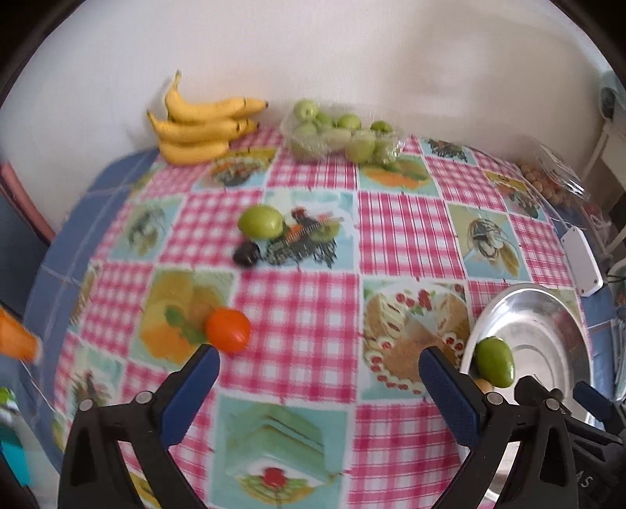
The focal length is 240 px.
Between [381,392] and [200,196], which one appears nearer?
[381,392]

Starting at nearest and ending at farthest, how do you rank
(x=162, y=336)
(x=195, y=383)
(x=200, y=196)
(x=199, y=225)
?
1. (x=195, y=383)
2. (x=162, y=336)
3. (x=199, y=225)
4. (x=200, y=196)

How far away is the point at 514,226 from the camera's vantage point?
0.268 metres

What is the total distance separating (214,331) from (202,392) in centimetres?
10.4

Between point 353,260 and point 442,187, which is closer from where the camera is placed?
point 353,260

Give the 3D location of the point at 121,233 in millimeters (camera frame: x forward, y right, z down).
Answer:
(288, -316, -68)

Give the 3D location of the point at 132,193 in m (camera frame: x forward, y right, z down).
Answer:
(0.339, -0.354, -0.157)

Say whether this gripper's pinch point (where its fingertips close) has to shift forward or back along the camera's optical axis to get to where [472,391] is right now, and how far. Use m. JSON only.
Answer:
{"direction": "back", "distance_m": 0.064}

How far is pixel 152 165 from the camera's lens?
1.262 ft

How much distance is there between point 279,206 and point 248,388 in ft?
0.690

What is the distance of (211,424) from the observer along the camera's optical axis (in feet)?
0.551

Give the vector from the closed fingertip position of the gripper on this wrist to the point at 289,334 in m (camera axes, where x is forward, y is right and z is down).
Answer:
(0.081, -0.025, 0.018)

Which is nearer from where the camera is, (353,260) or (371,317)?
(371,317)

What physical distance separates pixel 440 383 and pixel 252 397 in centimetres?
15.7

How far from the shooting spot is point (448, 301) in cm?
21.9

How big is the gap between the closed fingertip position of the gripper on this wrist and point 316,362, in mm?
78

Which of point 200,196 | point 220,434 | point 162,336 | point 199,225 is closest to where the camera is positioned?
point 220,434

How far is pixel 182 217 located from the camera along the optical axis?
0.955 feet

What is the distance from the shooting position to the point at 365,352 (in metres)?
0.201

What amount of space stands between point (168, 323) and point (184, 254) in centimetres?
8.8

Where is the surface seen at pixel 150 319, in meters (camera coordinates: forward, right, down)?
(0.219, -0.187, 0.049)

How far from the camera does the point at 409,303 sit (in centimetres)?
22.1

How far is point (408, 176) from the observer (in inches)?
12.25

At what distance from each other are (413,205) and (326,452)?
29.0 centimetres

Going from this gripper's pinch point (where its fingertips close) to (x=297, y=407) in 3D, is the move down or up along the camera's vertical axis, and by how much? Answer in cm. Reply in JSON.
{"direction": "down", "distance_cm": 7.5}

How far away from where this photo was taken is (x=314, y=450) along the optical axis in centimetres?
15.9

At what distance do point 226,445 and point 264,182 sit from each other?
0.316m
